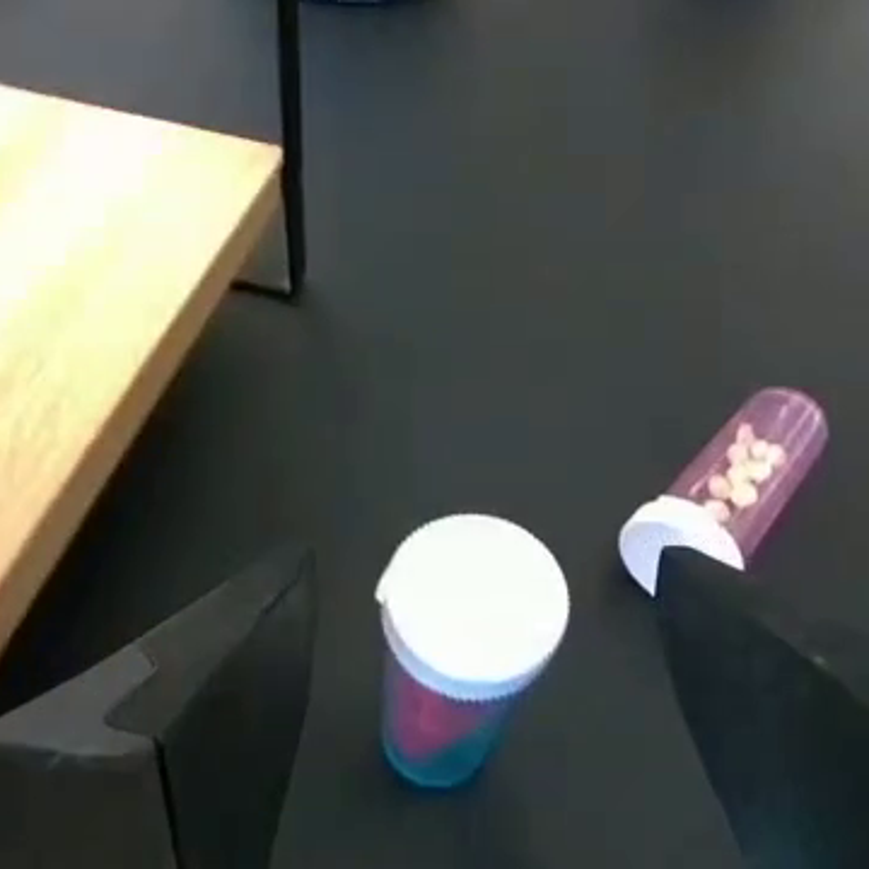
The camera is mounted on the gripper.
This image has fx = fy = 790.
If the gripper were lined up over the upright white-capped bottle at pixel column 469, row 640 but meant to reach the pink bottle at pixel column 732, row 483, which way should it shift in the image, right or left?
right
Using a camera frame where z increases straight out from the lens, is the z value of the pink bottle at pixel column 732, row 483 larger than that of the upright white-capped bottle at pixel column 469, row 640?
yes
Which wording, closer to or farther from, turns 'the pink bottle at pixel column 732, row 483 is ___ the lens than the upright white-capped bottle at pixel column 469, row 640' into an incorrect statement?
closer to
If the pink bottle at pixel column 732, row 483's image x-coordinate (increasing rightward) were mistakenly reported using the upright white-capped bottle at pixel column 469, row 640's, would the value be too large or too small?
too small
